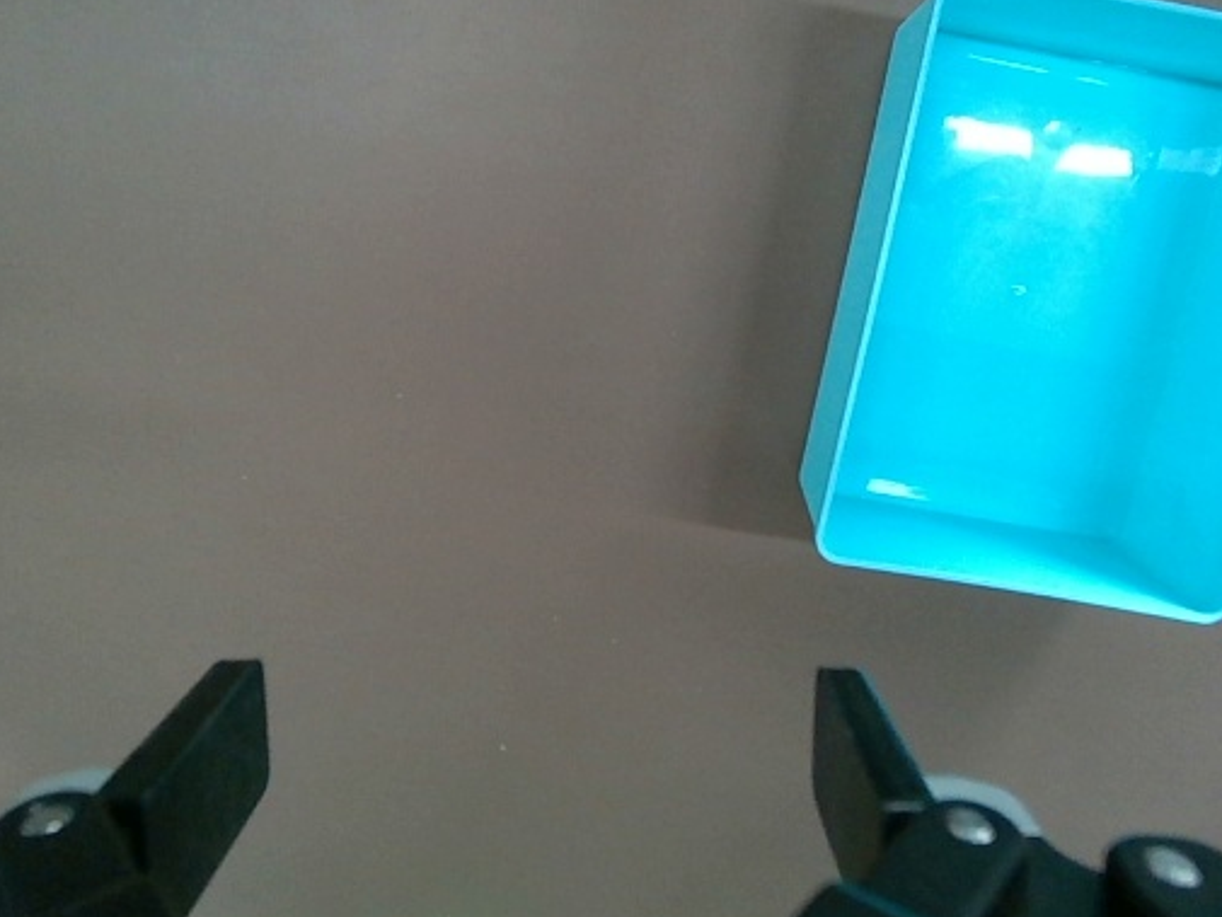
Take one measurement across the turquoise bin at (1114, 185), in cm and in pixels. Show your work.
Physical span: about 31.8 cm
Edge pixels: (1026, 591), (1154, 0)
Span in the image = sqrt((1154 - 1026)^2 + (591 - 0)^2) = 605 px
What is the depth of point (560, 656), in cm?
63.4
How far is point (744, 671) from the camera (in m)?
0.64
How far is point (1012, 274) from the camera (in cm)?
59.1
